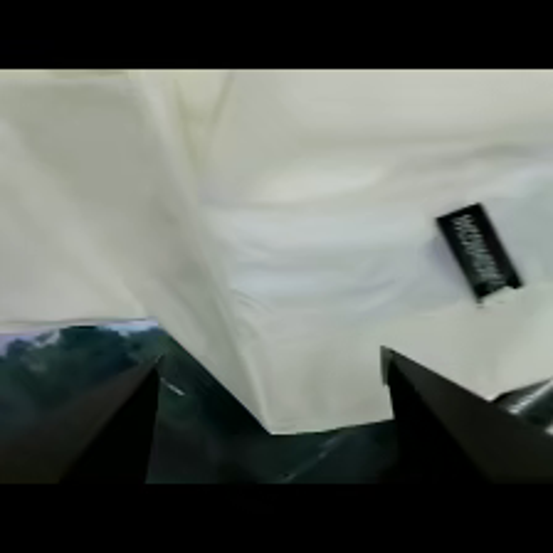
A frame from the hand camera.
depth reading for the point at (532,386) = 0.291 m
d(the point at (196,238), the point at (144,166)) = 0.037 m
viewer distance to the point at (144,166) = 0.250 m
viewer distance to the point at (196,238) = 0.256 m
straight-line distance the point at (240,240) to the point at (532,329) = 0.146 m
depth of the point at (240,240) = 0.257 m
the point at (532,329) depth estimate = 0.282 m
